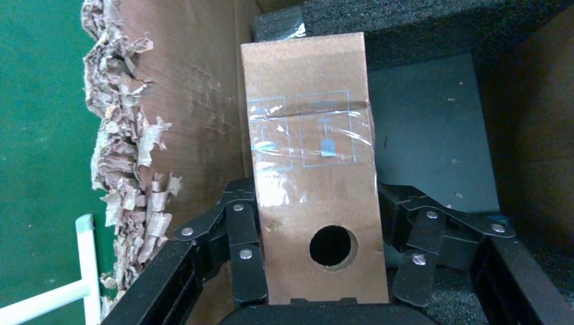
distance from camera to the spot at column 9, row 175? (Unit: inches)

Looks like 15.0 inches.

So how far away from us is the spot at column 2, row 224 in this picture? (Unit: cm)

Close to 38.1 centimeters.

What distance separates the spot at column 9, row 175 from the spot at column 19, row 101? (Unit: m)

0.096 meters or so.

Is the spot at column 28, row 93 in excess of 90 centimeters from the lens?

no

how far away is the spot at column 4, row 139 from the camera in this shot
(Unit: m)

0.382 meters.

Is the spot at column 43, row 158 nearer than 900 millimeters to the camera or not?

yes

